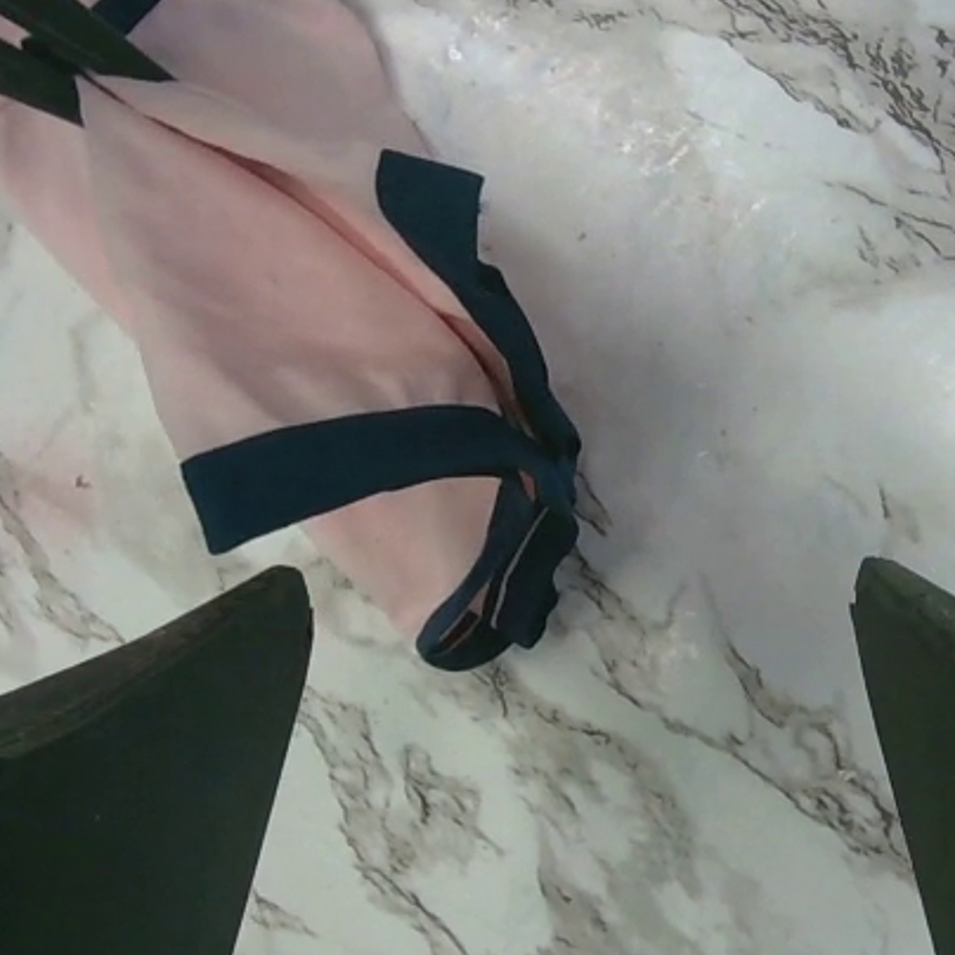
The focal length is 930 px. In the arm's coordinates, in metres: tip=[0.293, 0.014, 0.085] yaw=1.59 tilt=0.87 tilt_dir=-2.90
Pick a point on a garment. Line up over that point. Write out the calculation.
Garment: at (249, 204)
Going straight down, the gripper lands at: (668, 537)
Offset right in the image ≈ -0.061 m
Offset up in the image ≈ 0.065 m
Image right, in the arm's axes = (cos(yaw), sin(yaw)) = (cos(1.59), sin(1.59)) = (-0.019, 1.000)
Image up, in the arm's axes = (-sin(yaw), cos(yaw)) = (-1.000, -0.019)
Move = offset right × image right + offset up × image up = -0.061 × (-0.019, 1.000) + 0.065 × (-1.000, -0.019) = (-0.064, -0.062) m
Target = tip + move = (0.293, 0.014) + (-0.064, -0.062) = (0.229, -0.048) m
Distance to move = √((-0.064)² + (-0.062)²) = 0.089 m
Lined up to begin with (within 0.02 m)? 0.089 ≥ 0.02, so no
